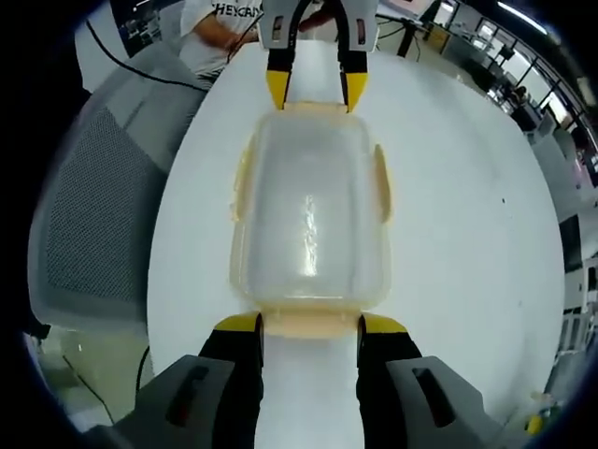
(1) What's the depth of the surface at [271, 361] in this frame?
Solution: around 16.8 cm
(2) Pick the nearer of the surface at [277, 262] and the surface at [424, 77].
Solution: the surface at [277, 262]
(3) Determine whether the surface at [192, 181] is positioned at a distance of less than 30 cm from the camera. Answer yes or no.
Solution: yes
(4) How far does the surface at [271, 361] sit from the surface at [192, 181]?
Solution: around 23.5 cm
